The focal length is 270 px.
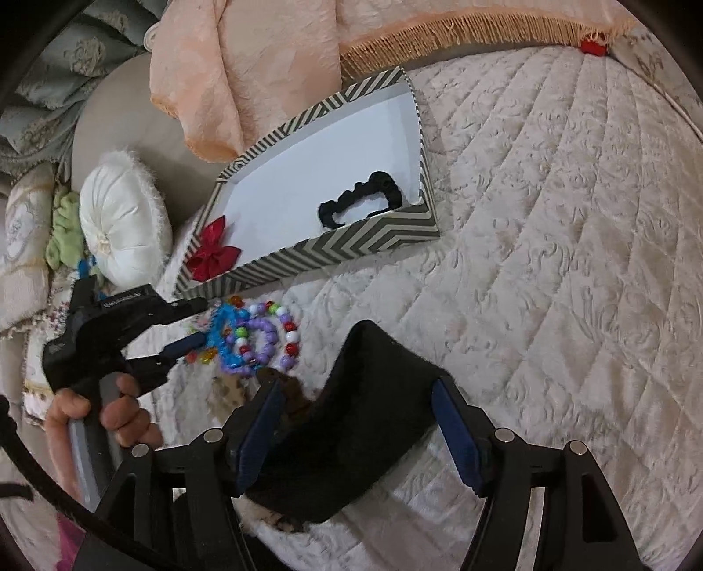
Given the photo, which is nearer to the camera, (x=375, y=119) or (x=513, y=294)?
(x=513, y=294)

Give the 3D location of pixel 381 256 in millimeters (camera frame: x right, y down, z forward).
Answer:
(18, -37, 177)

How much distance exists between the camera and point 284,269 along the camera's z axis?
0.207 m

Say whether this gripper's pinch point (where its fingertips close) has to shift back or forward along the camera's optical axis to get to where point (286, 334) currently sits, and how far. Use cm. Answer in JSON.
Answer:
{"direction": "forward", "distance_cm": 7.6}

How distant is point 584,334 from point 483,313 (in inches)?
2.19

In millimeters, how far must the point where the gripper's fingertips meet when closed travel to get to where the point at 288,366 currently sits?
74

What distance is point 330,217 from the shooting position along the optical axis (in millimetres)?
200

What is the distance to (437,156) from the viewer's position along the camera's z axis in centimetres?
17.9

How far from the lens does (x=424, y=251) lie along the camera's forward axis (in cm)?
16.1

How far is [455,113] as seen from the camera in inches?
7.23

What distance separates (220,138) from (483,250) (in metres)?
0.461

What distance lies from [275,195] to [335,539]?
0.332 m

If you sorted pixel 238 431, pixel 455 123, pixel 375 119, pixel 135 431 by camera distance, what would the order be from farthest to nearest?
pixel 375 119
pixel 455 123
pixel 135 431
pixel 238 431

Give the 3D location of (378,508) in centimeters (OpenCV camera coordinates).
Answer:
(1.3, 10.7, 11.9)

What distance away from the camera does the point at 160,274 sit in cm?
50.3

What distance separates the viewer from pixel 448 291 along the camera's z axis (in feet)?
0.472

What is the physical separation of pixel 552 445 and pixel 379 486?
0.299 feet

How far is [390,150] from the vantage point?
0.680ft

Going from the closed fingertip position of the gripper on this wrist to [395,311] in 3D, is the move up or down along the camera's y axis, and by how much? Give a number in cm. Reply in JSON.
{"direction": "up", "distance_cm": 3.7}

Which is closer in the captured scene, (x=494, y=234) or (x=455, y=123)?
(x=494, y=234)

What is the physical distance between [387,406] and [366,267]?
9.7 cm

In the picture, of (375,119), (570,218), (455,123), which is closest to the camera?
(570,218)

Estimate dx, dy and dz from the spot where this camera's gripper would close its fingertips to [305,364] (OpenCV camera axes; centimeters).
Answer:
(-3.5, 0.0, 5.3)

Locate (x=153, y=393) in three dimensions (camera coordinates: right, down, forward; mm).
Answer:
(-330, 134, 342)

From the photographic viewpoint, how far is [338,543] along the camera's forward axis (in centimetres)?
12.1

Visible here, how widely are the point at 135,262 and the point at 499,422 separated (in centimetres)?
67.2
